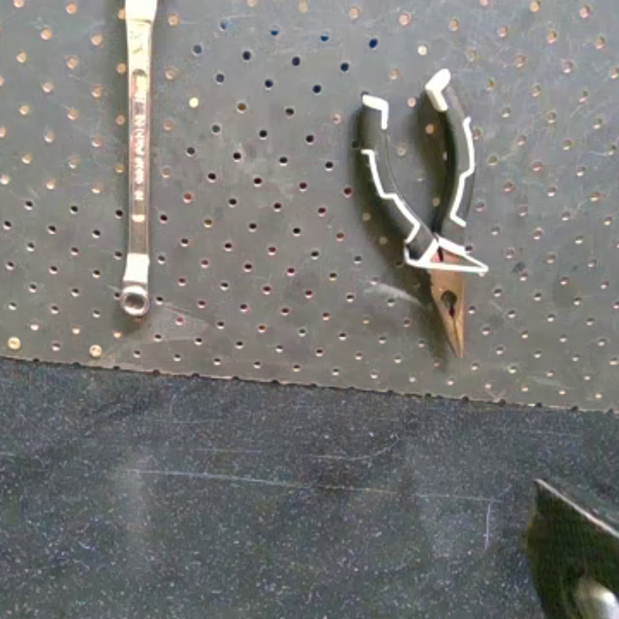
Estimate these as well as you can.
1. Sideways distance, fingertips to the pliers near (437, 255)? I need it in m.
Compared with the fingertips, the pliers near (437, 255) sits off to the side by 0.096 m right.
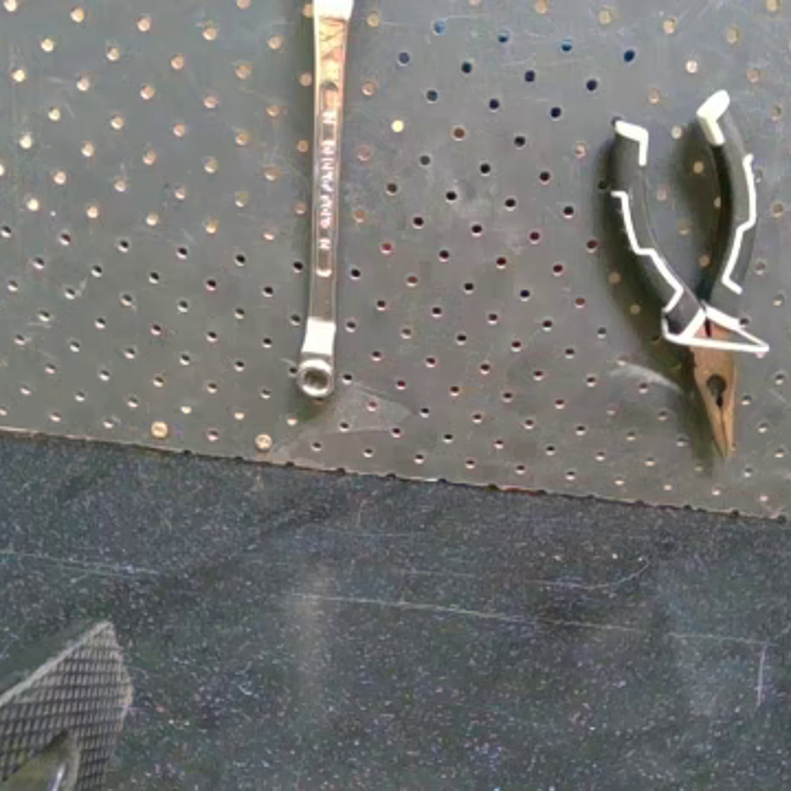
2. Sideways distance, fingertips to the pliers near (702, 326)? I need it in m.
Compared with the fingertips, the pliers near (702, 326) sits off to the side by 0.095 m right.
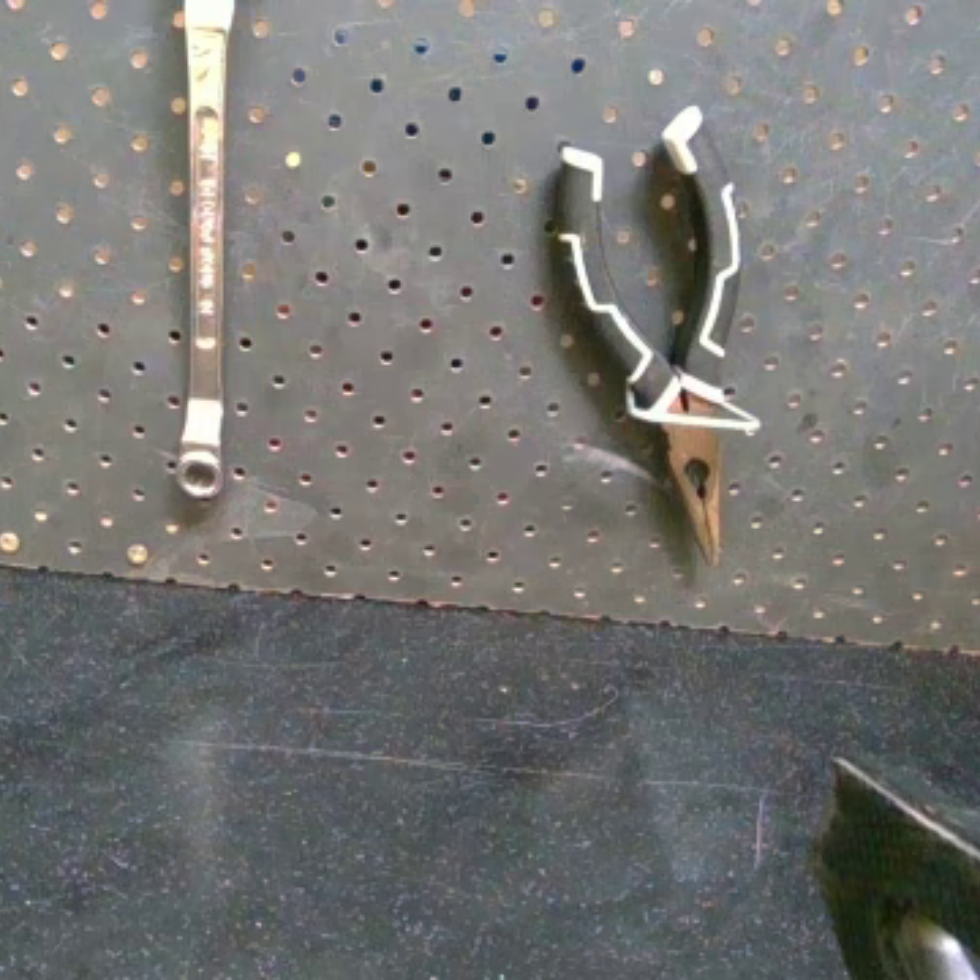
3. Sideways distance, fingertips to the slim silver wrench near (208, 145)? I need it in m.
Compared with the fingertips, the slim silver wrench near (208, 145) sits off to the side by 0.066 m left.
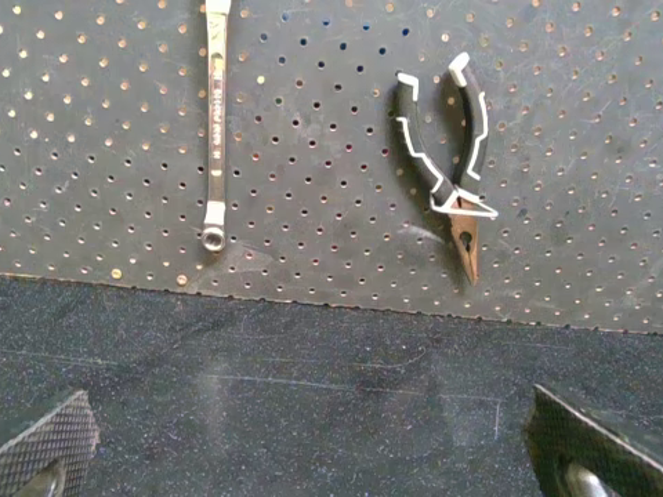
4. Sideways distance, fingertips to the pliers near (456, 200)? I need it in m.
Compared with the fingertips, the pliers near (456, 200) sits off to the side by 0.095 m right.
